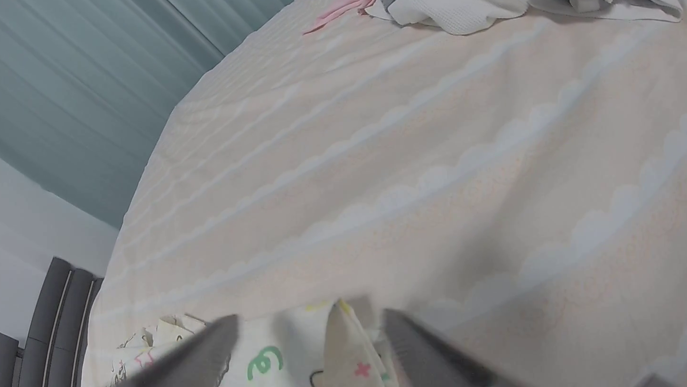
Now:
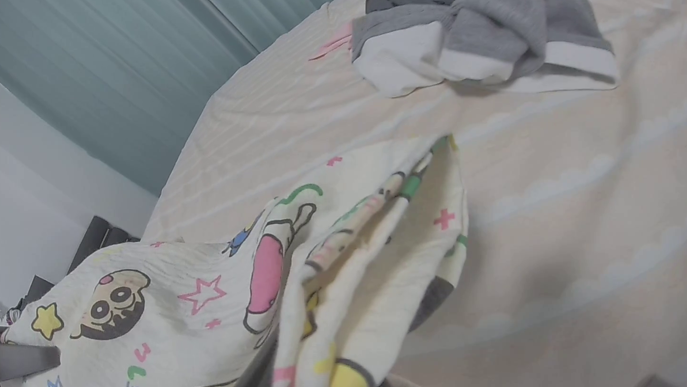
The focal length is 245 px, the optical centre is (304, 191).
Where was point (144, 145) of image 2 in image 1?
[103, 172]
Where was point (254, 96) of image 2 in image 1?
[234, 87]
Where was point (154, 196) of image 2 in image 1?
[115, 229]
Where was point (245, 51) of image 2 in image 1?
[211, 57]
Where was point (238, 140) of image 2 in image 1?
[224, 133]
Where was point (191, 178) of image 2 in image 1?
[161, 193]
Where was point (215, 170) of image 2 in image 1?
[195, 176]
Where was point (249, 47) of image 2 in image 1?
[215, 52]
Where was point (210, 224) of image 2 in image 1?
[201, 250]
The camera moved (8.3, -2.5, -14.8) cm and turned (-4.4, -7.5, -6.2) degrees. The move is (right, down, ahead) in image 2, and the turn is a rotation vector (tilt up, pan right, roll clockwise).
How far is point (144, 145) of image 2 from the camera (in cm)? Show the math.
In image 1: (103, 172)
Lens distortion: too large to triangulate
Depth by eye ~ 176.1 cm
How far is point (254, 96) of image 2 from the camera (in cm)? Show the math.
In image 1: (234, 87)
Lens distortion: too large to triangulate
Depth by eye ~ 70.4 cm
